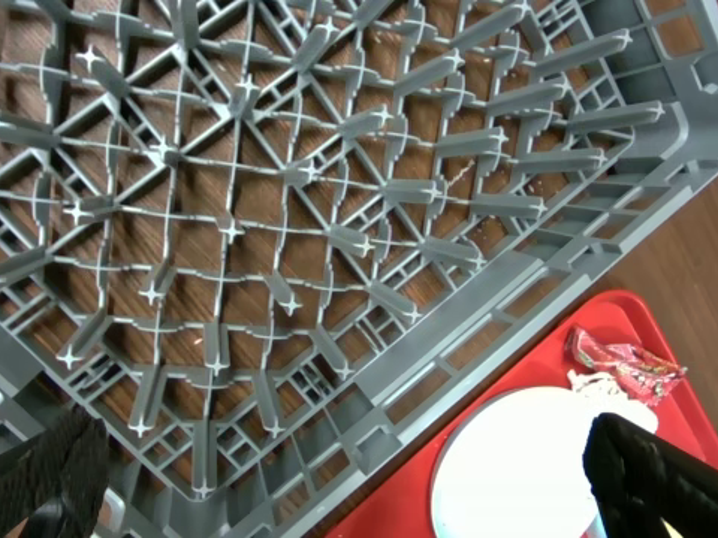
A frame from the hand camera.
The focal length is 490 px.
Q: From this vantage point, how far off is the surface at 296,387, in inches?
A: 14.5 inches
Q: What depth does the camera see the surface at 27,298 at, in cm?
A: 30.1 centimeters
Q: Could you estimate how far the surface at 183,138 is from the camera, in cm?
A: 31.5 centimeters
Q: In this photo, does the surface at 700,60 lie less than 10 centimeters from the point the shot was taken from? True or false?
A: false
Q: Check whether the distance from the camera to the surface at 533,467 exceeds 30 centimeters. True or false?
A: true
